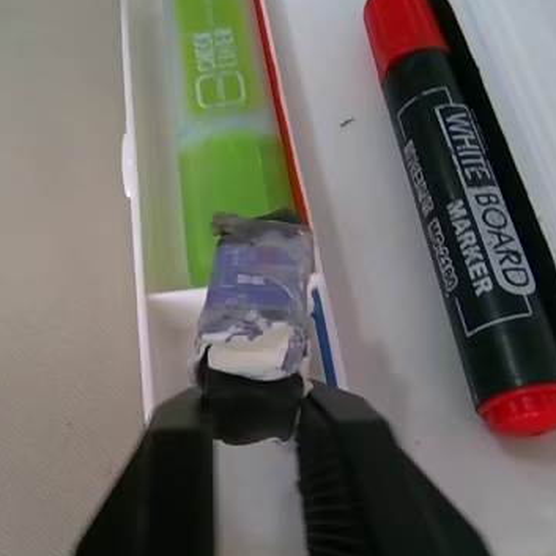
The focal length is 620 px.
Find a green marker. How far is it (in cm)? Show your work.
Pixel: (232, 158)
Edge pixels: (178, 128), (276, 120)
Apparent size = sqrt((276 - 178)^2 + (128 - 120)^2) = 98 px
Physical size: about 2.4 cm
Distance = focal length * physical size / apparent size = 620 * 2.4 / 98 = 15.2 cm
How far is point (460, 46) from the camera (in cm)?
15.2
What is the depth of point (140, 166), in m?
0.158
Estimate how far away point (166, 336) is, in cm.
14.8
